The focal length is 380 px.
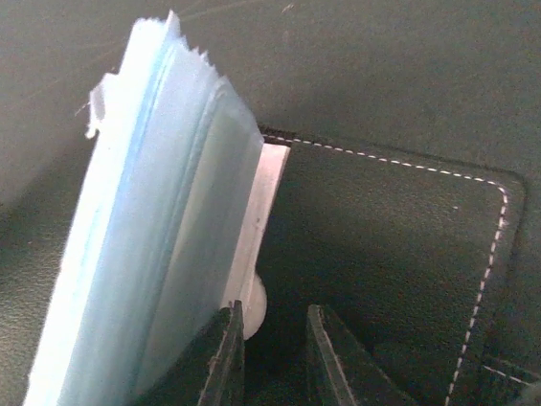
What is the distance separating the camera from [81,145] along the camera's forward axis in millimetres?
145

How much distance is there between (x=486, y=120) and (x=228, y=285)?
79mm

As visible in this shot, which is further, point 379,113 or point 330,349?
point 379,113

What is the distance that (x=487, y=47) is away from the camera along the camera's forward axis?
0.095 meters

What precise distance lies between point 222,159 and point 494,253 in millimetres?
67

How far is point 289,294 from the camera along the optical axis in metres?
0.105

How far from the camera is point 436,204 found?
94 mm

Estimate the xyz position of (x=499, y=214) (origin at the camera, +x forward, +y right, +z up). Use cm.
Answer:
(8.9, 5.4, -0.3)

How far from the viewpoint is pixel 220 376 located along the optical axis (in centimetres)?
6.8

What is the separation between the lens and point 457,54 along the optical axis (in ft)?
0.319

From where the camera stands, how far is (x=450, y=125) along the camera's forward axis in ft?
0.313

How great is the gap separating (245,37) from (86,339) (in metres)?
0.103

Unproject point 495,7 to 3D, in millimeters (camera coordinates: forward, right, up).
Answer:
(95, 58, 50)

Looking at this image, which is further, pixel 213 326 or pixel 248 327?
pixel 248 327

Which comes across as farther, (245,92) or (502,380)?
(245,92)

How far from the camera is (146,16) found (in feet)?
0.462

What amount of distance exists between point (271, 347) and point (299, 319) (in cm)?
1.1

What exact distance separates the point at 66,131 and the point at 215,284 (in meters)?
0.101

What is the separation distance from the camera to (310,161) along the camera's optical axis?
108 mm

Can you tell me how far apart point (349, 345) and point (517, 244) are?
0.048 meters

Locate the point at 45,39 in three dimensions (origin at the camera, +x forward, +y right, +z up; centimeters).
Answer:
(16.2, -10.0, 7.3)
